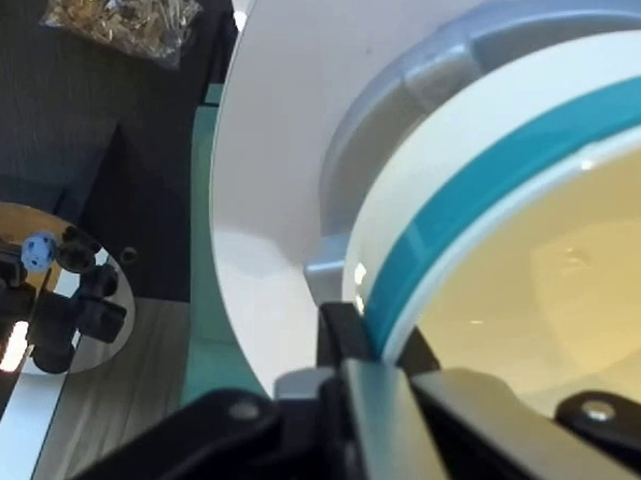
Input: Is the camera closer to the surface at <11, 55> than to the surface at <181, 438>?
[A] Yes
[B] No
Output: [B]
Input: is the surface at <28, 425> nearer to camera compared to the surface at <600, 362>
[A] Yes
[B] No
Output: [B]
Input: Distance of the surface at <53, 455> from the lens?
[A] 1.6 m
[B] 1.0 m
Output: [A]
Input: Which is the closer of the two, the surface at <33, 112> or the surface at <287, 168>?
[A] the surface at <287, 168>
[B] the surface at <33, 112>
Output: [A]
